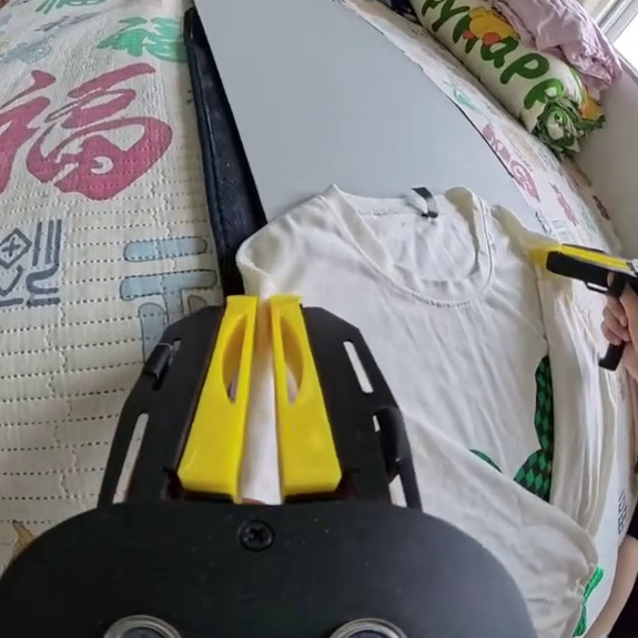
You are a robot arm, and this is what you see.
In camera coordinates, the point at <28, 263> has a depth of 0.183 m.
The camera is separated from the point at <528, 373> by 0.351 m.
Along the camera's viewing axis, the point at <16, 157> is 0.200 m out.
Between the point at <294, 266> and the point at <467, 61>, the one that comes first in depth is the point at <294, 266>.
